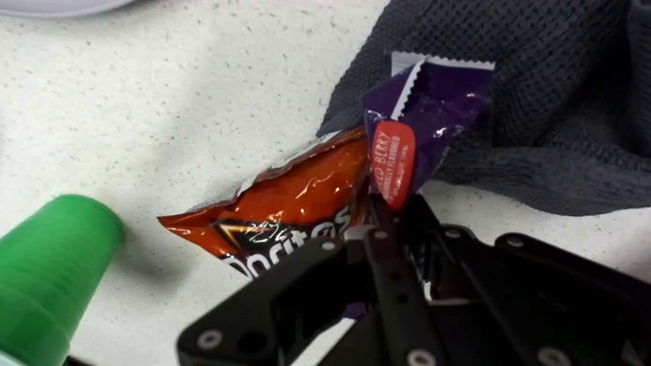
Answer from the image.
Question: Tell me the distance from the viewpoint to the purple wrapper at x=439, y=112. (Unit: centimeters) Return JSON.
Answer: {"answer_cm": 13.8}

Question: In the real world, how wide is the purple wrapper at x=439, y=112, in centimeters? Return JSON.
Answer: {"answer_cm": 3.5}

